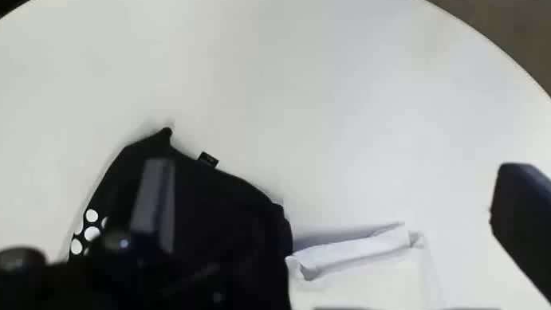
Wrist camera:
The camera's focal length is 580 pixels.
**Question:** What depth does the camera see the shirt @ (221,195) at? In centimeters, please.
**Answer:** It's 66 cm away.

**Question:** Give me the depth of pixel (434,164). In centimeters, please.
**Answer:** Estimated at 64 cm.

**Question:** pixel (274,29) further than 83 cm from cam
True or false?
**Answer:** false

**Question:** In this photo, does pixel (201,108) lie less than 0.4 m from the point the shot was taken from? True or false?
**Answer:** false

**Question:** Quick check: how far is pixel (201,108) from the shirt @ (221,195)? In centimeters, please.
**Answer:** About 10 cm.

